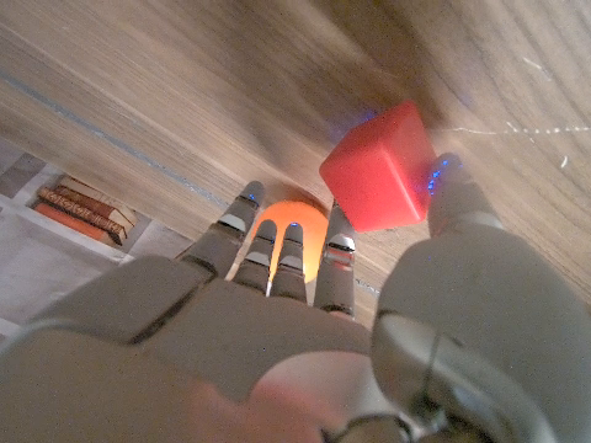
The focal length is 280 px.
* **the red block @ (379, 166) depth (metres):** 0.112
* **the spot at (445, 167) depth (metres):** 0.112
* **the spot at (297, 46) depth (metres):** 0.140
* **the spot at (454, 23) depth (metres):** 0.102
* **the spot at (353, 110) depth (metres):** 0.155
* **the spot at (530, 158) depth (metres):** 0.128
